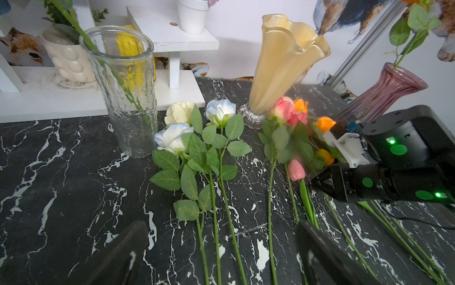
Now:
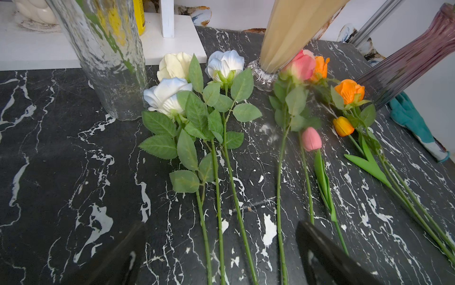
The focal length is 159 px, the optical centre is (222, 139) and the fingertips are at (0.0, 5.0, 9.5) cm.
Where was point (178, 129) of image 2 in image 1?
[182, 164]
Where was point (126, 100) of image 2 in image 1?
[140, 142]
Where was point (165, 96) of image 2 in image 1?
[172, 137]
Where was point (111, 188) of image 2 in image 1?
[123, 217]
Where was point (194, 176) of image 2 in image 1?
[195, 205]
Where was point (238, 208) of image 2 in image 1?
[234, 235]
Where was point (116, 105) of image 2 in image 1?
[132, 145]
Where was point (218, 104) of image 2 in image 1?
[215, 142]
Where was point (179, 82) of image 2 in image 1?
[183, 126]
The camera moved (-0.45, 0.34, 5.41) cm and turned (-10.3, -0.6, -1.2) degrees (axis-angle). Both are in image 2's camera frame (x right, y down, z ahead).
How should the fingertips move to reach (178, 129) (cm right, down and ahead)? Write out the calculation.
In image 1: (182, 164)
Lens distortion: small
With the camera's turn undone = (182, 164) rotated by (10.3, 0.6, 1.2) degrees = (184, 134)
Parallax in x = 184 - 178 = 6 px, too small to triangulate
Depth ≈ 26.0 cm
Right of the camera = (x - centre x) × depth / focal length = (178 - 222) × 26.0 / 159 = -7.2 cm
Down from the camera = (y - centre y) × depth / focal length = (129 - 139) × 26.0 / 159 = -1.6 cm
Offset = (right, down, depth) - fingertips = (-7.2, -1.6, 26.0) - (0.0, 5.0, 9.5) = (-7.2, -6.6, 16.5) cm
Would closing now pinch that exact spot? no
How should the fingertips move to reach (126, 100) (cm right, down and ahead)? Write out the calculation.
In image 1: (140, 142)
Lens distortion: small
With the camera's turn undone = (140, 142) rotated by (10.3, 0.6, 1.2) degrees = (141, 112)
Parallax in x = 141 - 126 = 15 px
Pixels from centre = 141 - 222 = -81 px
Depth = (focal length × move right - pixels from centre × move ahead) / parallax = (159 × (-0.45) - (-81) × 5.41) / 15 = (-71.55 - (-438.21)) / 15 = 366.66 / 15 = 24.4 cm
Right of the camera ≈ -14.7 cm
Down from the camera ≈ -5.5 cm
Offset = (right, down, depth) - fingertips = (-14.7, -5.5, 24.4) - (0.0, 5.0, 9.5) = (-14.7, -10.5, 14.9) cm
Would closing now pinch that exact spot? no
